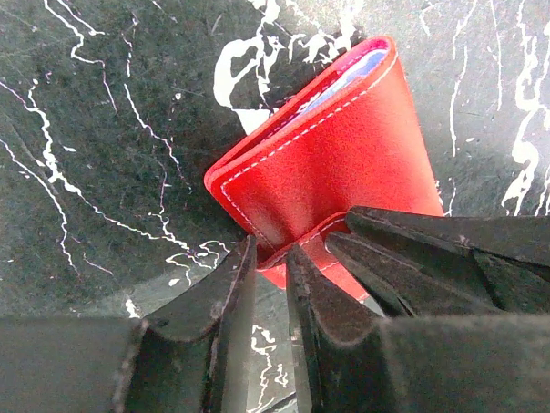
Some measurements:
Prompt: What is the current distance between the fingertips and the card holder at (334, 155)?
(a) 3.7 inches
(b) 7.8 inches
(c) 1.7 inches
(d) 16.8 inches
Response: (c)

